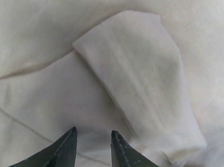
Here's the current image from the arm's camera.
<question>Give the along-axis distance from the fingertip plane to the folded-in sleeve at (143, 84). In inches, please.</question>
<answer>0.7in</answer>
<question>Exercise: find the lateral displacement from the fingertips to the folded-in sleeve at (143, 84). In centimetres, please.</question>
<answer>Right by 3.4cm</answer>
